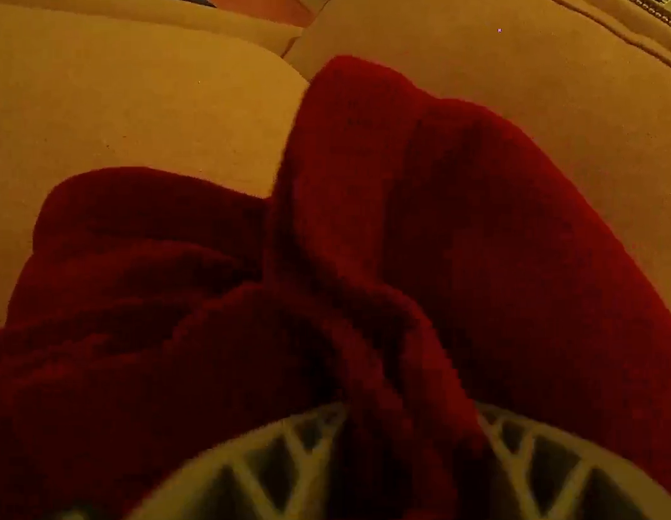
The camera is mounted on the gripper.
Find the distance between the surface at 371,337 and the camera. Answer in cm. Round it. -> approximately 12 cm
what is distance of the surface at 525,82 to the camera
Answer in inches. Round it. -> approximately 23 in
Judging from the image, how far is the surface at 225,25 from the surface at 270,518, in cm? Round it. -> approximately 77 cm
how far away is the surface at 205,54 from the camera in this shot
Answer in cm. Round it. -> approximately 58 cm
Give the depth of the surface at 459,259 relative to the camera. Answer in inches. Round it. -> approximately 5 in
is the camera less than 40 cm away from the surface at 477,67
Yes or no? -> no
